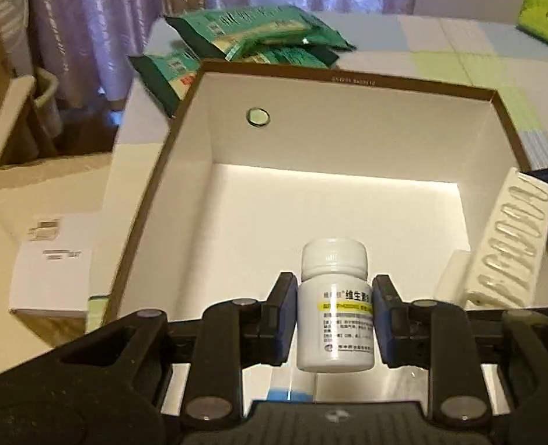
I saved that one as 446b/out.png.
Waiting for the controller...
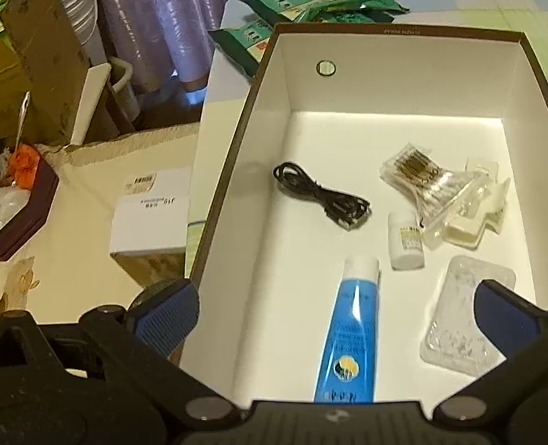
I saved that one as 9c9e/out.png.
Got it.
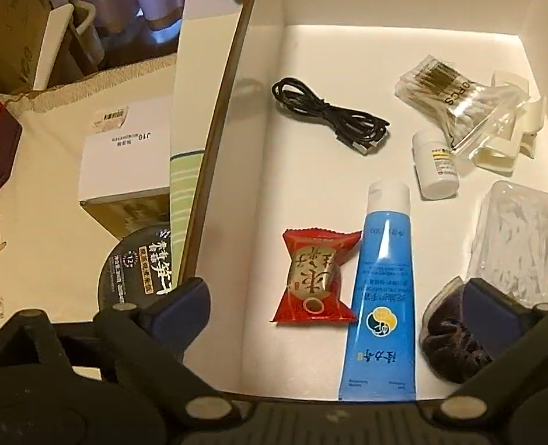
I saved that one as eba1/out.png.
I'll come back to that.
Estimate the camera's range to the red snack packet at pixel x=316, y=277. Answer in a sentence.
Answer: The red snack packet at pixel x=316, y=277 has a depth from the camera of 25.4 cm.
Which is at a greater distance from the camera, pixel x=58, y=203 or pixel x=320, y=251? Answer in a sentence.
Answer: Measured from the camera, the farther of pixel x=58, y=203 and pixel x=320, y=251 is pixel x=58, y=203.
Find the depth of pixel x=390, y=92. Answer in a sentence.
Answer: The estimated depth of pixel x=390, y=92 from the camera is 34.5 cm.
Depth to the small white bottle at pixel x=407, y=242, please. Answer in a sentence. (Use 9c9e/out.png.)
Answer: The estimated depth of the small white bottle at pixel x=407, y=242 from the camera is 34.2 cm.
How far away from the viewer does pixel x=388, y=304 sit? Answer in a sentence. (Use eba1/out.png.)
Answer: Pixel x=388, y=304 sits 25.6 cm from the camera.
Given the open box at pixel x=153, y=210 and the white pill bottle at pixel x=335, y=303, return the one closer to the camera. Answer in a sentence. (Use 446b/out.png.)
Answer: Of the open box at pixel x=153, y=210 and the white pill bottle at pixel x=335, y=303, the camera is closer to the white pill bottle.
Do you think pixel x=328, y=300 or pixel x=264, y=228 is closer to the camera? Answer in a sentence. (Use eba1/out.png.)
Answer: Between pixel x=328, y=300 and pixel x=264, y=228, the one closer to the camera is pixel x=328, y=300.
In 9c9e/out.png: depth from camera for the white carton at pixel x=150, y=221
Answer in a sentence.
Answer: The white carton at pixel x=150, y=221 sits 54.6 cm from the camera.
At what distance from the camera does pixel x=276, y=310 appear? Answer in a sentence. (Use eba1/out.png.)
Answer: Along the camera's viewing axis, pixel x=276, y=310 is 26.5 cm out.
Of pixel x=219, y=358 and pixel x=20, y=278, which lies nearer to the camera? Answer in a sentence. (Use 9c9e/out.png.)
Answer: Looking at pixel x=219, y=358 and pixel x=20, y=278, the camera sits closer to pixel x=219, y=358.
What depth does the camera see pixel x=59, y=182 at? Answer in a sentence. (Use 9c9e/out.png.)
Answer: As far as I can tell, pixel x=59, y=182 is 90.6 cm from the camera.
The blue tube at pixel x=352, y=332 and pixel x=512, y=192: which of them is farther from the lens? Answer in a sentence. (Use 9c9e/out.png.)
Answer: Out of the blue tube at pixel x=352, y=332 and pixel x=512, y=192, the one further from the camera is pixel x=512, y=192.
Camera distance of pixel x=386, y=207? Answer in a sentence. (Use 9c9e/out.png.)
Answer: Pixel x=386, y=207 has a depth from the camera of 39.4 cm.
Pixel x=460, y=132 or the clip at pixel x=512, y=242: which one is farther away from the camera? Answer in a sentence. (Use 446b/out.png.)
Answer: Between pixel x=460, y=132 and the clip at pixel x=512, y=242, the object deeper in the scene is pixel x=460, y=132.
